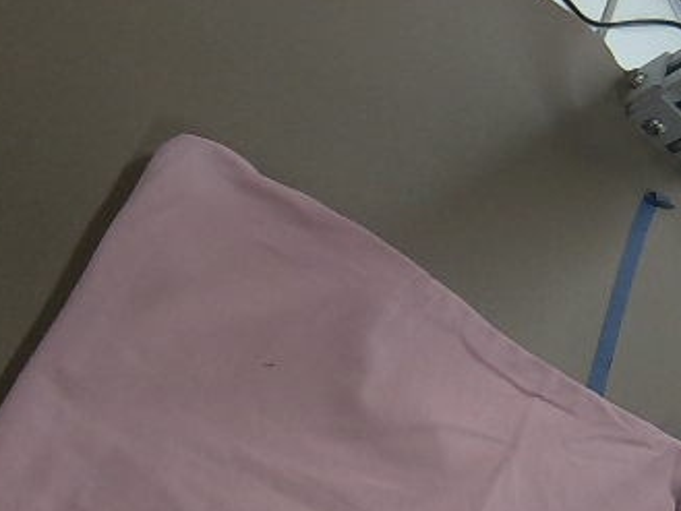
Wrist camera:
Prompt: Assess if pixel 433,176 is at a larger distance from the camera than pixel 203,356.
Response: yes

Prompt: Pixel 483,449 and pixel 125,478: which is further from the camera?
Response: pixel 483,449

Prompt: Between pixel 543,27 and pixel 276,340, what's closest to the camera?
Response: pixel 276,340

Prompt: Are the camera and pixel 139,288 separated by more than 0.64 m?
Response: no

